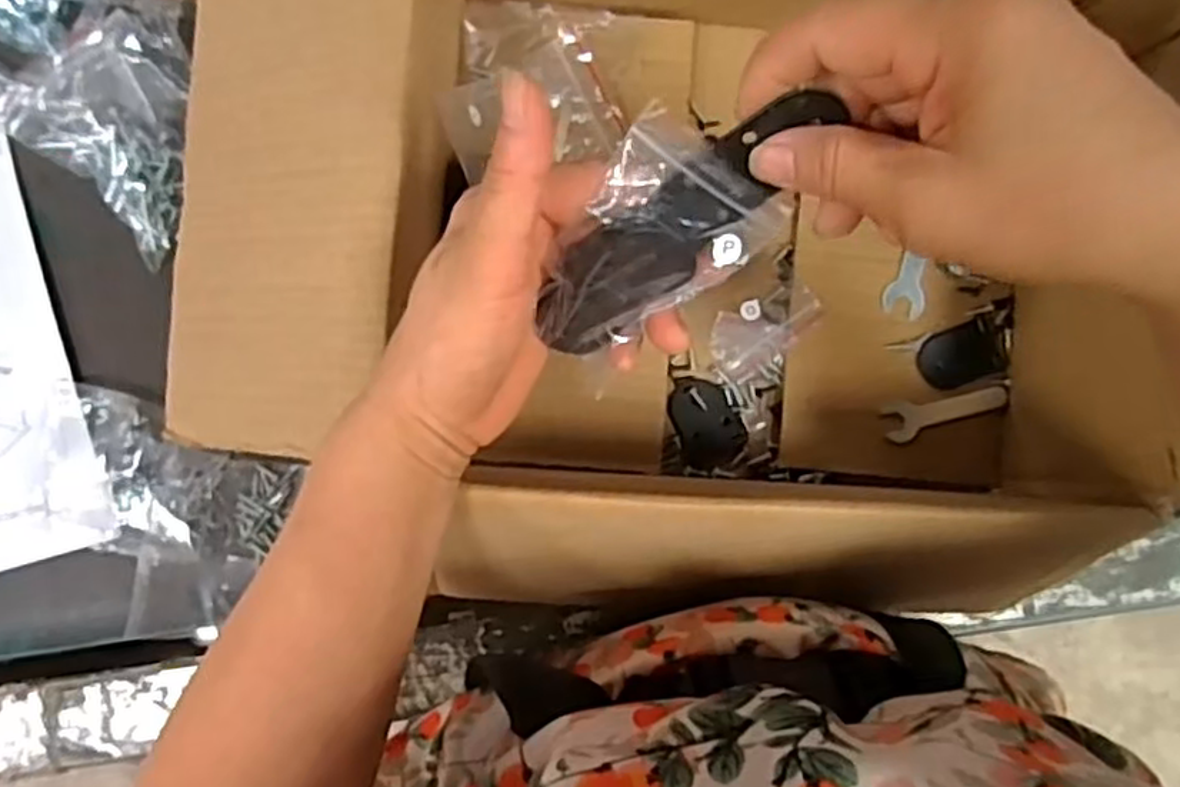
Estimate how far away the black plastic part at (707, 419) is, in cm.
45.8
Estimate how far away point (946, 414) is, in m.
0.456
